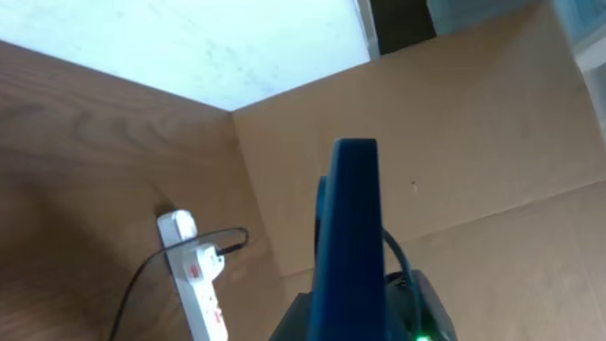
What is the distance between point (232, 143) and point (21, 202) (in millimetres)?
606

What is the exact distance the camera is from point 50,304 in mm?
441

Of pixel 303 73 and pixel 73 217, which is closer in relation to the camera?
pixel 73 217

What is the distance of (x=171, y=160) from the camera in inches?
29.31

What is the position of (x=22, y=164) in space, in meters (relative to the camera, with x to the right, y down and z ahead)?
(-0.272, -0.006, 0.463)

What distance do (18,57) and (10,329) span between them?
0.28 m

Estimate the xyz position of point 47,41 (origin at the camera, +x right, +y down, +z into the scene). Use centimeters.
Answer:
(-28.1, -14.3, 51.9)

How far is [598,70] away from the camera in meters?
2.80

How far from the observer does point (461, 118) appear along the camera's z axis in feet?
3.05

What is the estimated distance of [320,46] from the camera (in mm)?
781

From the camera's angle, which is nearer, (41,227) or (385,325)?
(385,325)

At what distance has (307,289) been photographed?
3.434ft

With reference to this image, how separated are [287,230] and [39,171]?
628mm

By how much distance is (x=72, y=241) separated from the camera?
492mm

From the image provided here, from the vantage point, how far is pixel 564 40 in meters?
0.86

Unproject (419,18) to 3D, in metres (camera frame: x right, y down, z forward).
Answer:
(0.269, -0.349, 0.997)

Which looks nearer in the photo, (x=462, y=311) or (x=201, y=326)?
(x=201, y=326)

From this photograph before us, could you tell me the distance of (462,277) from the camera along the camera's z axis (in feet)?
3.09

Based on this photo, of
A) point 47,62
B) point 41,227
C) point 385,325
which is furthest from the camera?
point 47,62

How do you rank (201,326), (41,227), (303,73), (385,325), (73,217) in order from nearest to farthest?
1. (385,325)
2. (41,227)
3. (73,217)
4. (201,326)
5. (303,73)

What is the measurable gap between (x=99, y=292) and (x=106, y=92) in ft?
0.90

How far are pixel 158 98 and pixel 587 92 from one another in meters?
0.83

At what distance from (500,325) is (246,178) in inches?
25.55
